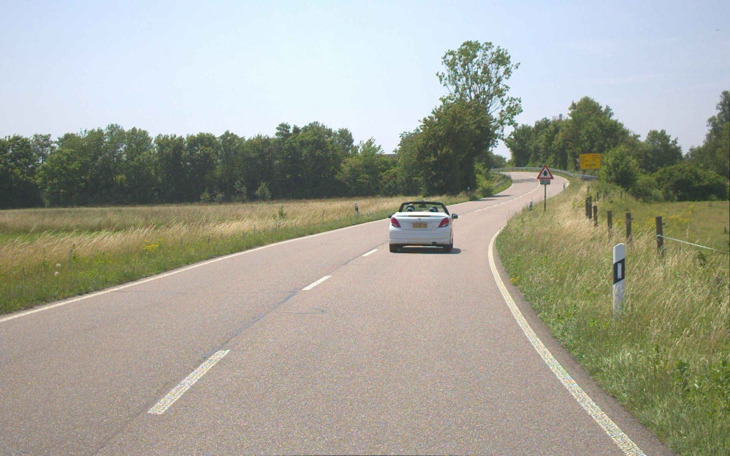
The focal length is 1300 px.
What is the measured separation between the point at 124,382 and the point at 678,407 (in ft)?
15.1

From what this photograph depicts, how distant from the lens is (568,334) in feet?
47.2

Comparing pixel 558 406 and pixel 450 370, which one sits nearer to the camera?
pixel 558 406

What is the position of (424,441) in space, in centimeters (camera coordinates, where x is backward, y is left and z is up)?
(-828, -39, -138)

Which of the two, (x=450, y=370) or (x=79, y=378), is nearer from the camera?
(x=79, y=378)

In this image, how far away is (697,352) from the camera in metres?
10.8

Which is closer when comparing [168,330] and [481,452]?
[481,452]

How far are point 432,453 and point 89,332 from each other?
7574 millimetres

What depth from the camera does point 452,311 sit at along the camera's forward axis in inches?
687

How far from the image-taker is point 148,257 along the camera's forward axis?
1080 inches

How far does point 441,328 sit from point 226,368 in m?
4.24

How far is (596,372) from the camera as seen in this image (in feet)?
38.0

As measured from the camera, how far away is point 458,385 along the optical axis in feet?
35.6

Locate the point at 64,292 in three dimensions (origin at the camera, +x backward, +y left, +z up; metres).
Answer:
(-19.53, 4.46, -1.03)

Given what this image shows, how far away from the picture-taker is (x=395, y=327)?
609 inches

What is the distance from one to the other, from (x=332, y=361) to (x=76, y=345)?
3.00m

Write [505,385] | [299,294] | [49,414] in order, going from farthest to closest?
[299,294] > [505,385] > [49,414]

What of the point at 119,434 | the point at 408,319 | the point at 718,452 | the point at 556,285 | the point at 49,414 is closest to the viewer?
the point at 718,452

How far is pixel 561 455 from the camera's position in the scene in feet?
26.4

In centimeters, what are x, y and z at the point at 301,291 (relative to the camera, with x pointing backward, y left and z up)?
(-2108, 99, -110)

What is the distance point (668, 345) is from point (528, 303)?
6799 millimetres

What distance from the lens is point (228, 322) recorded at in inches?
631

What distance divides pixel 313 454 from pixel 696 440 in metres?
2.37
